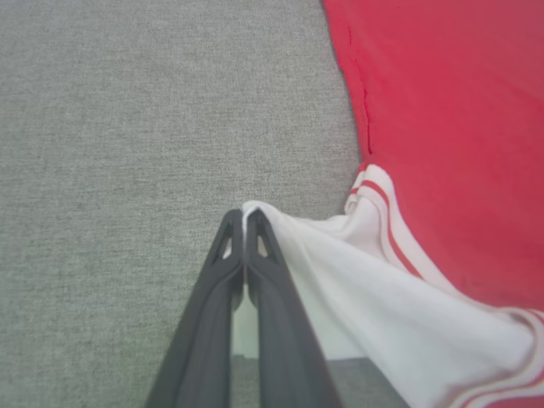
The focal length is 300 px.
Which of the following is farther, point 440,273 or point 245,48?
point 245,48

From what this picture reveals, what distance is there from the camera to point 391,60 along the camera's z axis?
190mm

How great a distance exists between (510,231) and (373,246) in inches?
2.74

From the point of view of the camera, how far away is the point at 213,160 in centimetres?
14.9

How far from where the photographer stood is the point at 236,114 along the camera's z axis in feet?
0.530

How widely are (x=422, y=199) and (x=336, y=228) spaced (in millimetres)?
48

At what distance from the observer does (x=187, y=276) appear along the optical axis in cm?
12.8

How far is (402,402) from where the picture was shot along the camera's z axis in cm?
11.9

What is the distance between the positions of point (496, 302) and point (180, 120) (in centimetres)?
17.3

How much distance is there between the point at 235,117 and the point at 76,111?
86mm

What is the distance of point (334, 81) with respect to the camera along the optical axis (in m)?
0.178

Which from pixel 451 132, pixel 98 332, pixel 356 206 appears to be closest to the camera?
pixel 98 332

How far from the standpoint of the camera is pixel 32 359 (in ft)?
0.364

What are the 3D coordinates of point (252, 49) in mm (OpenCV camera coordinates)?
(-12, -97, 185)

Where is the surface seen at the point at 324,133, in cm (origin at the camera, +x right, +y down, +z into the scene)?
(2.8, -3.8, 16.1)

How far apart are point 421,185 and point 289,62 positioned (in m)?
0.105

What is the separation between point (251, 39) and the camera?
7.44 inches

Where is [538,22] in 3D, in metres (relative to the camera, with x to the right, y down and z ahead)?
(0.204, -0.139, 0.222)

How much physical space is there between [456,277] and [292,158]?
9.2 cm

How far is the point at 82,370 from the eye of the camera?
112 mm

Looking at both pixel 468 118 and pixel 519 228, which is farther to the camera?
pixel 468 118

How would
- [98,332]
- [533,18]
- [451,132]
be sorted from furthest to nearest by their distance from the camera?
[533,18], [451,132], [98,332]

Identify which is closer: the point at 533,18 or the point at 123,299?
the point at 123,299
